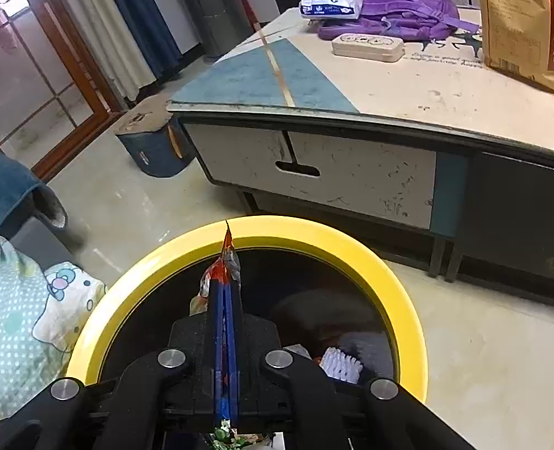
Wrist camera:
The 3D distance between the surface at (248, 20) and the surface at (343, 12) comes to 65.6 inches.
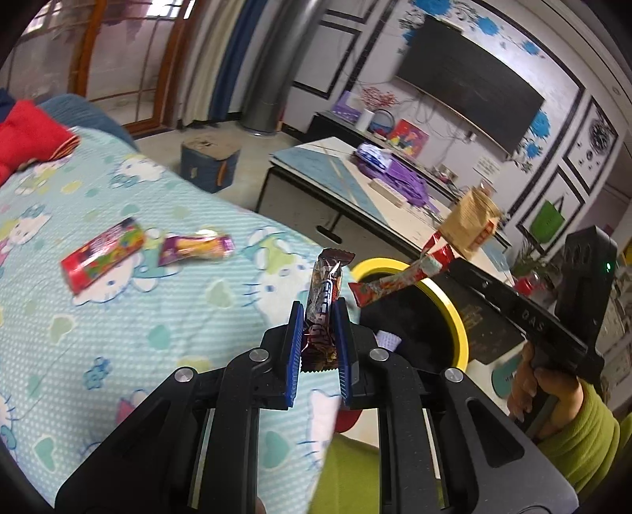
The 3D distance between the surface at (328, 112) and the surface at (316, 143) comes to 41.2 inches.
